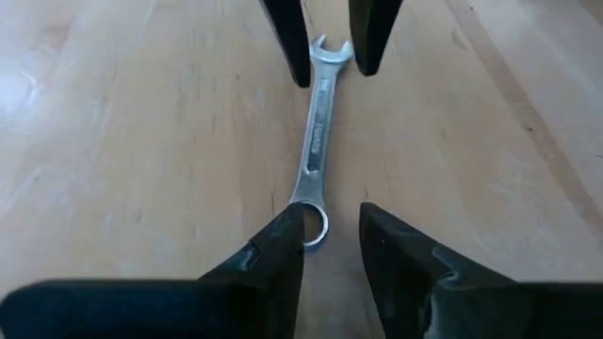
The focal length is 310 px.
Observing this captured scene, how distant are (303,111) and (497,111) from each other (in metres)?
0.086

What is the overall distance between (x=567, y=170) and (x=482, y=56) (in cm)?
6.2

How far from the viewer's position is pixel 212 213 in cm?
10.9

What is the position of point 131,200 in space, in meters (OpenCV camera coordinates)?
(-0.060, 0.011, 0.110)

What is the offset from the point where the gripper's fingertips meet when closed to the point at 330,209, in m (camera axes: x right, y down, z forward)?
(0.000, -0.004, 0.002)

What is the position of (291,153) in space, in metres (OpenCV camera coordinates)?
(-0.003, -0.006, 0.122)

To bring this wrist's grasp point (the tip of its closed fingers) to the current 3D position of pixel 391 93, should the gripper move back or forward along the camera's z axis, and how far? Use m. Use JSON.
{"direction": "forward", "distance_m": 0.028}

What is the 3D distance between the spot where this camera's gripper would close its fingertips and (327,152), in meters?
0.028

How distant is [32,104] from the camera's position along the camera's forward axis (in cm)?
12.6

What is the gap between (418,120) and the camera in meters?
0.132

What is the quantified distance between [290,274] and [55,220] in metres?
0.089

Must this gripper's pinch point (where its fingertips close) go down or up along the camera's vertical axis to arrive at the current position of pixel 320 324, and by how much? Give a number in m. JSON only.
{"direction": "down", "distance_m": 0.028}

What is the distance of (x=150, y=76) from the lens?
13.8cm

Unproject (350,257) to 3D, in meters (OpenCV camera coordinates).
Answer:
(0.017, 0.030, 0.102)

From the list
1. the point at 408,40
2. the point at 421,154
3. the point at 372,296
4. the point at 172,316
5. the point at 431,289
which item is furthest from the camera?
the point at 408,40

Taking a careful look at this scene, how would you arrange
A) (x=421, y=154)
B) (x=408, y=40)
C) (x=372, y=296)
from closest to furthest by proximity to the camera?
(x=372, y=296) < (x=421, y=154) < (x=408, y=40)

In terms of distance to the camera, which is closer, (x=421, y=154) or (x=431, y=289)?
(x=431, y=289)

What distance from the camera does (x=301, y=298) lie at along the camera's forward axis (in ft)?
0.312

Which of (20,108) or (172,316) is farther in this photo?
(20,108)

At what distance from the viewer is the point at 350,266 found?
0.101 meters

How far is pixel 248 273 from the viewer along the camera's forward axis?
2.41 inches

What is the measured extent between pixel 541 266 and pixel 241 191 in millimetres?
107

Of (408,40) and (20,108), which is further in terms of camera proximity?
(408,40)

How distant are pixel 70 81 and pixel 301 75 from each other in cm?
10.6

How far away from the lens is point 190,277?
0.321ft

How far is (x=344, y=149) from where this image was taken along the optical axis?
0.406 ft

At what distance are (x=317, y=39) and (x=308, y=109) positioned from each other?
4.3 cm
